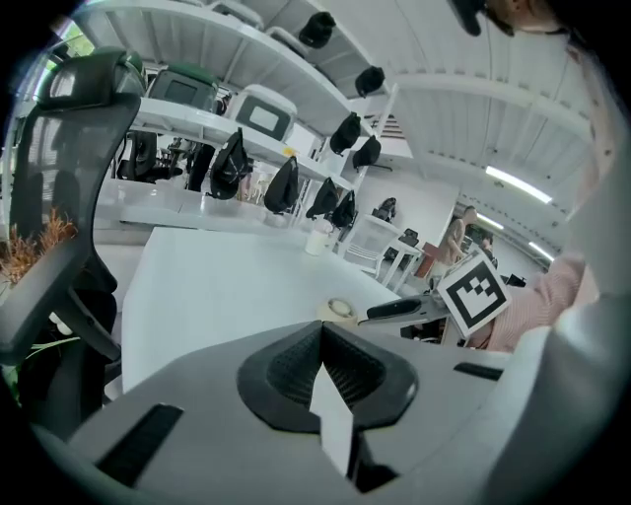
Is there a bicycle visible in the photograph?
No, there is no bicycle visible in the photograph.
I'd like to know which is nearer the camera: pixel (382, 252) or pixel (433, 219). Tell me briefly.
That's pixel (382, 252).
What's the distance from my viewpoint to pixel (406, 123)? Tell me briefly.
Maybe 1.84 m.
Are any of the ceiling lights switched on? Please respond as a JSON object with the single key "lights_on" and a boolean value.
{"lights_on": true}
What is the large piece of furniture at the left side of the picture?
An office chair
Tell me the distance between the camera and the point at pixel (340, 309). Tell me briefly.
It's 0.24 m away.
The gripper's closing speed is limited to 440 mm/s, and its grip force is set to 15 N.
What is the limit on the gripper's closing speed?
440 mm/s
